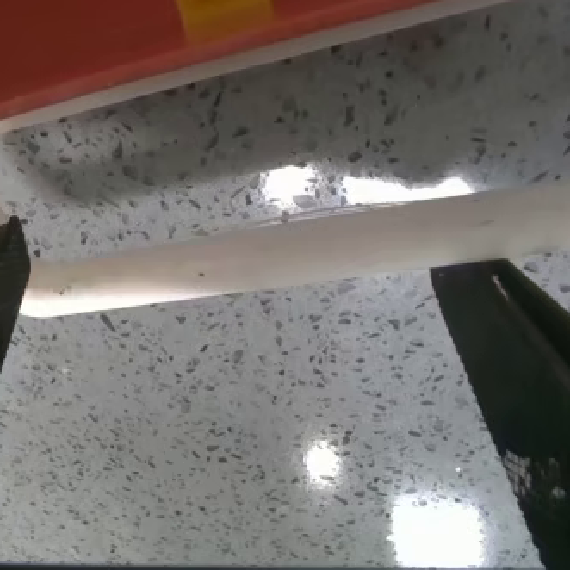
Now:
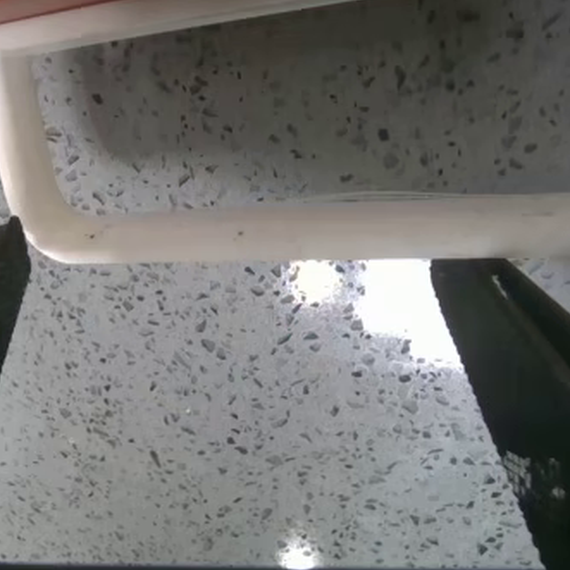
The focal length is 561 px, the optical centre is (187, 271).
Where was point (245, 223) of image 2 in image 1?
moved
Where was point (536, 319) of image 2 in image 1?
on the gripper
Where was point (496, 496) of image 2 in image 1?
hidden
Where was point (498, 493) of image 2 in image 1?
hidden
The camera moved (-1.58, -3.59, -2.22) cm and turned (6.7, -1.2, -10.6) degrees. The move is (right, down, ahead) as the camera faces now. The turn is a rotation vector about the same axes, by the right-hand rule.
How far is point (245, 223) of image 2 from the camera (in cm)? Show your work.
Same point in image 1: it moved, so can't triangulate
Depth: about 11.8 cm
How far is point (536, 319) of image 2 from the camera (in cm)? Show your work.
Same point in image 1: it moves with the camera, so can't triangulate
Depth: about 9.1 cm
